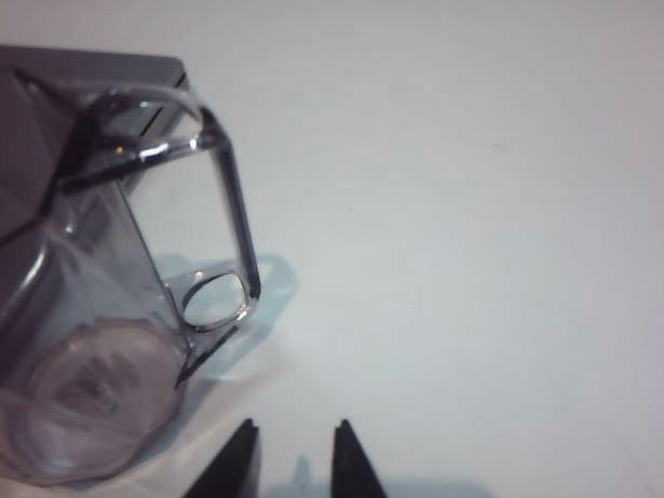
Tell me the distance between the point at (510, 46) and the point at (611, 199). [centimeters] Around 12.8 cm
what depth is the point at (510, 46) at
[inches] Around 11.5 in
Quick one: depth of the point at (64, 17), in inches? Around 14.0 in
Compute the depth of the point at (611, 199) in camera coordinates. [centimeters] Around 21.3 cm
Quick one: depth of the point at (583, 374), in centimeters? Around 16.6 cm
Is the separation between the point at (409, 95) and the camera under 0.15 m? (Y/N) N
